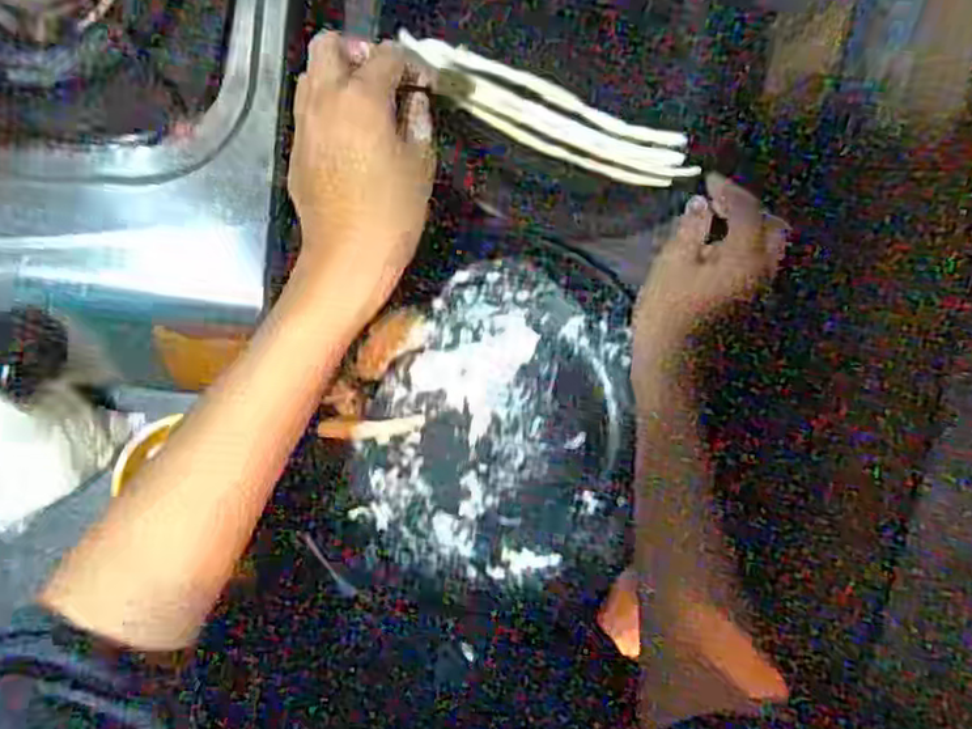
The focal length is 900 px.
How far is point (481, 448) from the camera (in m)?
0.586
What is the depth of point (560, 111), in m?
0.593
